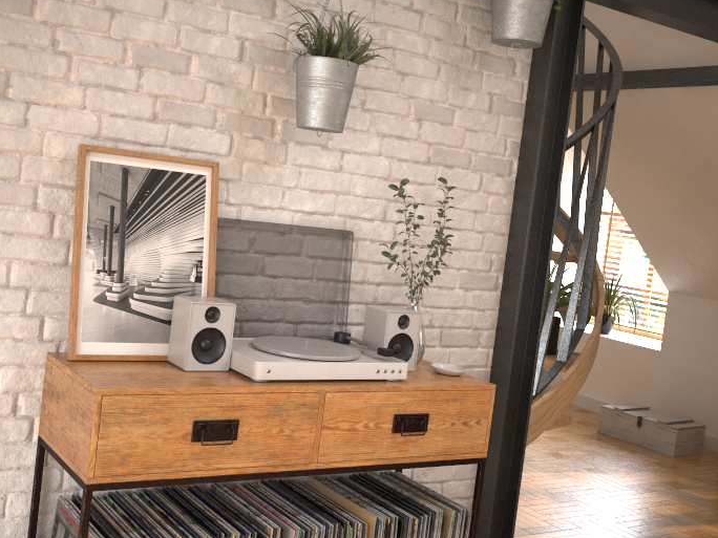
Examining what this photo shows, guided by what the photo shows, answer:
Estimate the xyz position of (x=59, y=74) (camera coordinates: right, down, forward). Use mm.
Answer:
(-807, -523, 2488)

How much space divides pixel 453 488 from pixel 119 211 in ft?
5.49

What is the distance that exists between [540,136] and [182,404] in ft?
5.63

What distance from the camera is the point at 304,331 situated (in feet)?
9.77

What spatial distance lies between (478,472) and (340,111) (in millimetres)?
1191

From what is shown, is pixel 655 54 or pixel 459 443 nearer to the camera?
pixel 459 443

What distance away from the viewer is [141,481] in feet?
7.48

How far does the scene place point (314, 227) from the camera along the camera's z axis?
116 inches

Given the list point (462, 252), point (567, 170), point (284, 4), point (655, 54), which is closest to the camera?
point (284, 4)

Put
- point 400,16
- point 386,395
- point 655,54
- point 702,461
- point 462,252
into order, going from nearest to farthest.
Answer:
point 386,395 < point 400,16 < point 462,252 < point 655,54 < point 702,461

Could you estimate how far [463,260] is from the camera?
3.36m

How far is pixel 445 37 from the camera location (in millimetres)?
3185

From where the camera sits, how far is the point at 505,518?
357 cm

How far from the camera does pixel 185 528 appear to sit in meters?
2.46

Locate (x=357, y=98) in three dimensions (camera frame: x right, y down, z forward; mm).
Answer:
(-5, -558, 3021)

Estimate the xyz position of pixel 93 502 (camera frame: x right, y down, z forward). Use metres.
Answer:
(-0.74, 0.65, 2.59)

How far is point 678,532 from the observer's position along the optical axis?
15.7 ft

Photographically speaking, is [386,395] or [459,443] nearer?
[386,395]

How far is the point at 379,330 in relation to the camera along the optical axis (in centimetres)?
289

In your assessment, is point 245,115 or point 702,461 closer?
point 245,115

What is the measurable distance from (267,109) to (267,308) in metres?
0.62

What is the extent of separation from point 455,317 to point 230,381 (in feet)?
3.77

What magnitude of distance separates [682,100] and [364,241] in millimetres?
3106
